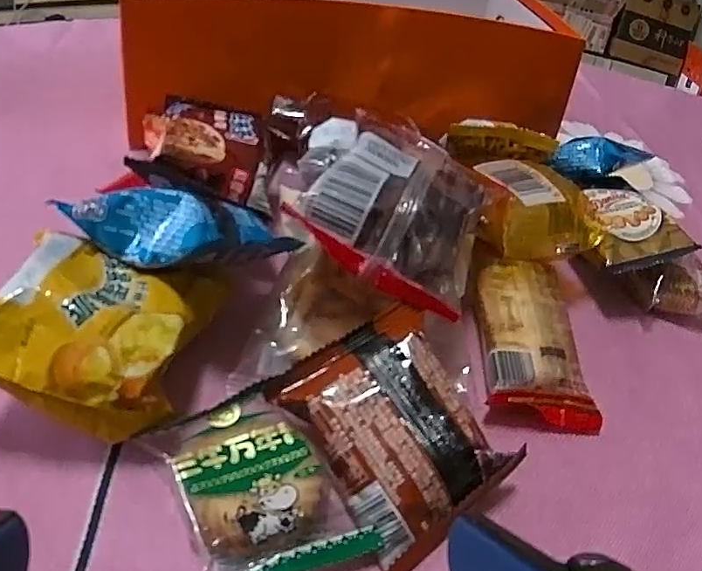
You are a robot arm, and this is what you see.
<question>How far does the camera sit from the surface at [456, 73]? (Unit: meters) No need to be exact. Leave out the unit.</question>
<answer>0.38</answer>
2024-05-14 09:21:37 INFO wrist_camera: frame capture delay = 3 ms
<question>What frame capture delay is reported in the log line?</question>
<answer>The reported frame capture delay is 3 ms.</answer>
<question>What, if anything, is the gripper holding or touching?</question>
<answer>The gripper does not appear to be holding or touching anything.</answer>
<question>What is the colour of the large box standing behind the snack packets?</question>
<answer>Orange.</answer>
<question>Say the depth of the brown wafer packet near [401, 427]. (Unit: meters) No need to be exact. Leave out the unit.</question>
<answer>0.21</answer>
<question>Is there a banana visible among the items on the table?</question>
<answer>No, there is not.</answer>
